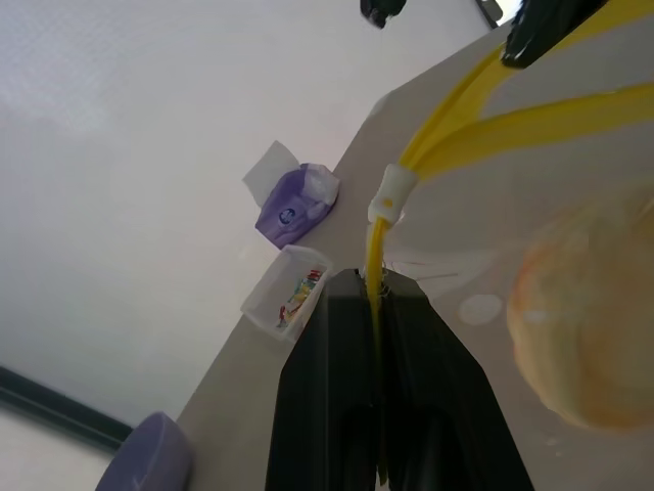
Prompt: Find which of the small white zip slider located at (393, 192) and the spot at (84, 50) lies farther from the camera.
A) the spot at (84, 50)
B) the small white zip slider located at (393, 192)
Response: A)

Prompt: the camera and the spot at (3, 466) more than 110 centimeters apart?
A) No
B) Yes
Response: A)

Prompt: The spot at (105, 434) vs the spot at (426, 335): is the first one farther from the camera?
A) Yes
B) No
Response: A)

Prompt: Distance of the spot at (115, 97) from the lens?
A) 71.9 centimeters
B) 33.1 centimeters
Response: A)

